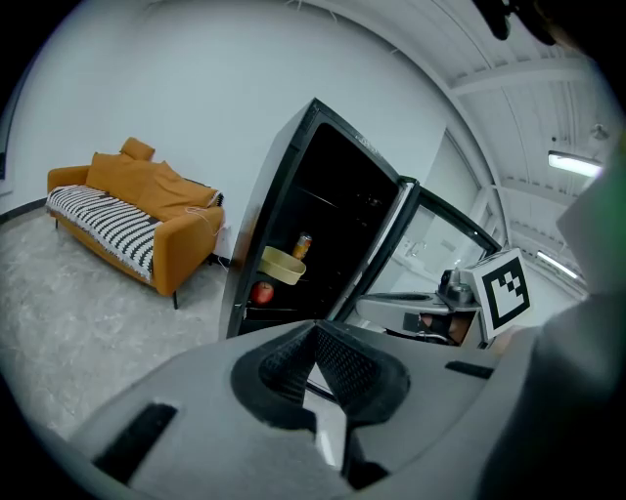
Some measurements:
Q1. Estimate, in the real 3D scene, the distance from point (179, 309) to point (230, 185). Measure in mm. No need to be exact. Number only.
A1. 919

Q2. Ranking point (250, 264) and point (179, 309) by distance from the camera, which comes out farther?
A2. point (179, 309)

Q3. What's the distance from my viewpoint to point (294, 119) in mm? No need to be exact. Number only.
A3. 271

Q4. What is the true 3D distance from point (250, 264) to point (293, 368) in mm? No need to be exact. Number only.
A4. 272

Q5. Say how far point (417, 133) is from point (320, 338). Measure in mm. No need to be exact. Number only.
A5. 1816

